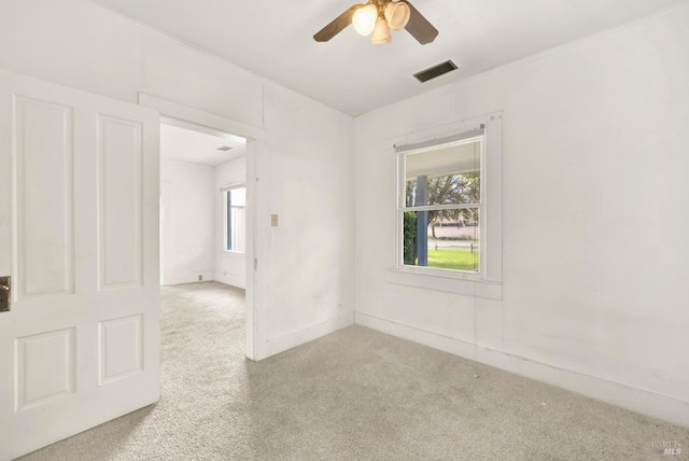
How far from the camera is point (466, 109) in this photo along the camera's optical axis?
9.30 ft

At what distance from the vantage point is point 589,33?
2.19 meters

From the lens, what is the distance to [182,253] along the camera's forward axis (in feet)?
21.6

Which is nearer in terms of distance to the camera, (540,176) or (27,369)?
(27,369)

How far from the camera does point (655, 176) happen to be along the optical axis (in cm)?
200

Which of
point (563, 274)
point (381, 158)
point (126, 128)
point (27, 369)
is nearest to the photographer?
point (27, 369)

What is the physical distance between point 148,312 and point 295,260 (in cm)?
144

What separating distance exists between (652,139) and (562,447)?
2.12m

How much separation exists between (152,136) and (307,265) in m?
1.90

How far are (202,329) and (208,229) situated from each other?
394 cm

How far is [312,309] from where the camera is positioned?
11.0ft

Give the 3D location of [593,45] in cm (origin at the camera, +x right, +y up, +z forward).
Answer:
(191, 142, 220)

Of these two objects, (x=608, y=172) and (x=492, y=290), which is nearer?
(x=608, y=172)

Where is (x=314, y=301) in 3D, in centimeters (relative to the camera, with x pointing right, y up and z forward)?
(-35, -83, 337)

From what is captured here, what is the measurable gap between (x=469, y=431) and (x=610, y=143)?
2.29m

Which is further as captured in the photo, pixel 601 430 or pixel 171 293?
pixel 171 293

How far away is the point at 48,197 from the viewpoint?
5.55ft

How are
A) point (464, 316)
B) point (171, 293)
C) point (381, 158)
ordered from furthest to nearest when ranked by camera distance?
point (171, 293)
point (381, 158)
point (464, 316)

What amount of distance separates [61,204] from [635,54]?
397 centimetres

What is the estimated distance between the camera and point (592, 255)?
223 cm

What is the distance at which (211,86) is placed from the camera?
2471mm

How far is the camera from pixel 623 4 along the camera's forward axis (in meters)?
1.90

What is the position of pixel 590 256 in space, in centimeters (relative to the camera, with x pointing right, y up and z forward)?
(192, -21, 223)
